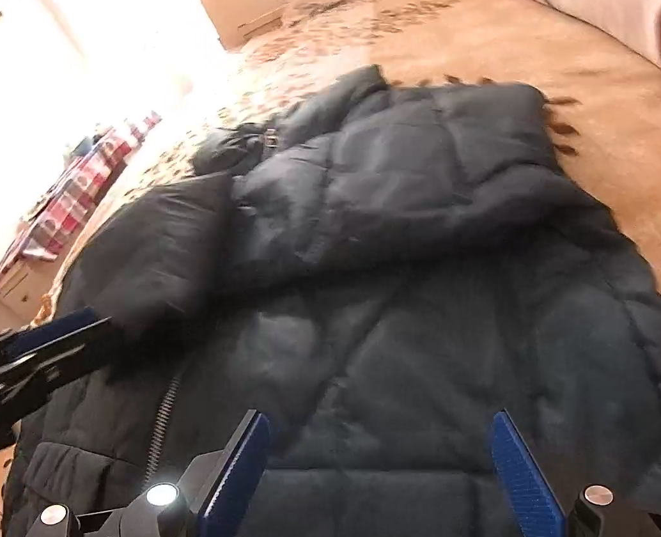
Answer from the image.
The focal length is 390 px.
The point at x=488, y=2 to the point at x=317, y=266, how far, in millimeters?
794 millimeters
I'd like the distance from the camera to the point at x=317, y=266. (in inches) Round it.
10 inches
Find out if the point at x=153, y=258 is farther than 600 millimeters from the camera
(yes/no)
no
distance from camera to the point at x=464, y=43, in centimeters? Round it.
52 centimeters
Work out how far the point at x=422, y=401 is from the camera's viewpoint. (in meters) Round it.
0.17 meters
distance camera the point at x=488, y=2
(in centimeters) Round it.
67 centimeters
